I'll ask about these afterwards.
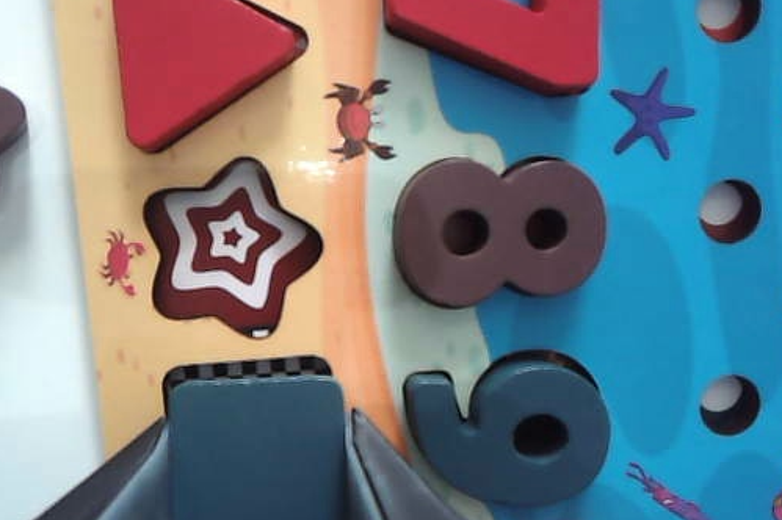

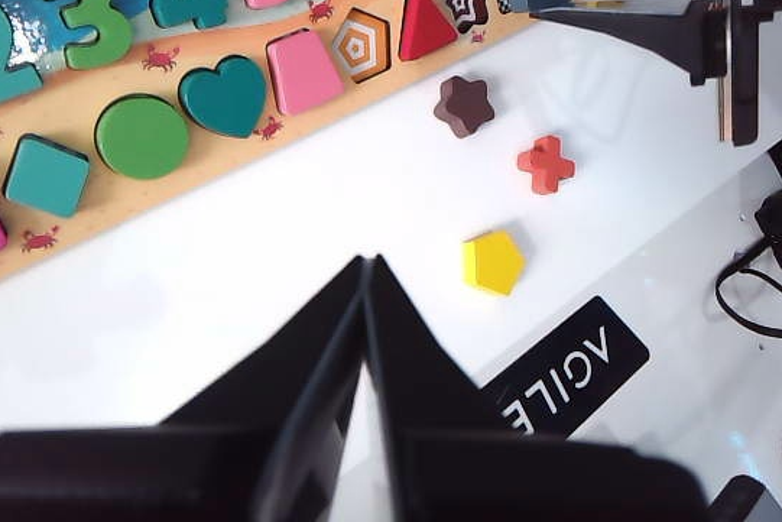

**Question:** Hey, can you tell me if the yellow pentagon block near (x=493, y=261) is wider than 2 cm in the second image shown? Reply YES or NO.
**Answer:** YES

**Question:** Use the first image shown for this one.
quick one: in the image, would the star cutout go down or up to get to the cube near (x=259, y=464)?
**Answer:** down

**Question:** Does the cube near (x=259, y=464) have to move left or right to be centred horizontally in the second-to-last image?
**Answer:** right

